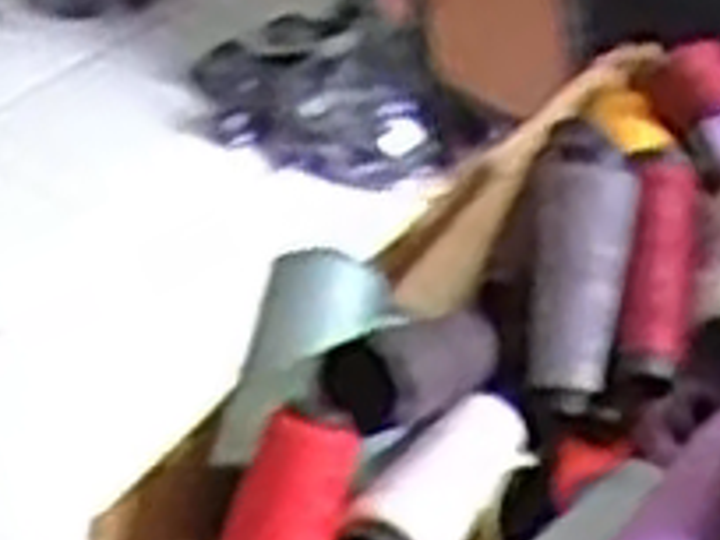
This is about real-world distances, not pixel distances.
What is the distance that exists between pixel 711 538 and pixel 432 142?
1663mm

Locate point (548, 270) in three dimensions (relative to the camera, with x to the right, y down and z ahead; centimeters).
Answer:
(8.6, 0.0, 95.3)

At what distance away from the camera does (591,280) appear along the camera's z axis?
949 millimetres

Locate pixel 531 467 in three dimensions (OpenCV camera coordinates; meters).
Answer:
(0.076, 0.088, 0.940)

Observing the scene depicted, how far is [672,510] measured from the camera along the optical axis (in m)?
0.87

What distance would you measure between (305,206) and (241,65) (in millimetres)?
246

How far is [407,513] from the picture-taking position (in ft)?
2.92

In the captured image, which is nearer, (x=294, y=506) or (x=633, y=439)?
(x=294, y=506)

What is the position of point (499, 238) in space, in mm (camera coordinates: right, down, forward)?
(65, -15, 987)

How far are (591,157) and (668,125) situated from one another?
11.5cm

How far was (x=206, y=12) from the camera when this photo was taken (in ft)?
9.41

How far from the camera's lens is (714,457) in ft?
2.86

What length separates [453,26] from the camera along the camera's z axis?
2497 mm

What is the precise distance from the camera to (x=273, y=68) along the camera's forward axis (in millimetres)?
2667

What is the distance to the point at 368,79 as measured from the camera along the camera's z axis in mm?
2562

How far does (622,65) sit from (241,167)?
1.47m

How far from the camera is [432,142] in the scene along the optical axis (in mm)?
2504

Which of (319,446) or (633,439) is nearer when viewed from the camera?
(319,446)
